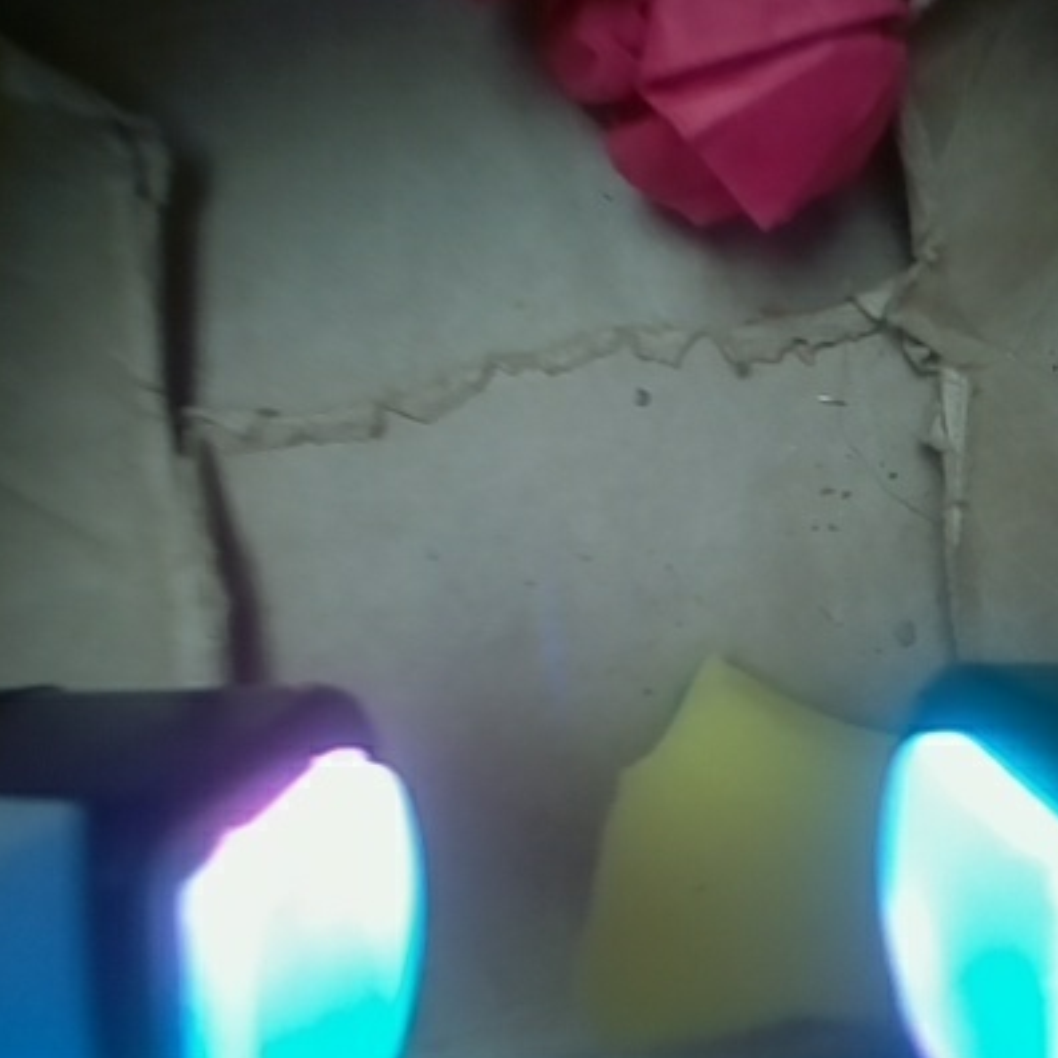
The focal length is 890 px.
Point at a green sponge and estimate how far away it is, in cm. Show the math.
Location: (733, 880)
Edge pixels: (600, 852), (873, 855)
Size in pixels = √((873 − 600)² + (855 − 852)²) = 273 px
Actual size ≈ 4.0 cm
Depth = focal length × actual size ÷ size in pixels = 890 × 4.0 ÷ 273 = 13.0 cm
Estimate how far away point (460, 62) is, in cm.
12.9
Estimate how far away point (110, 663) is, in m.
0.124
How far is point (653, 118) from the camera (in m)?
0.103
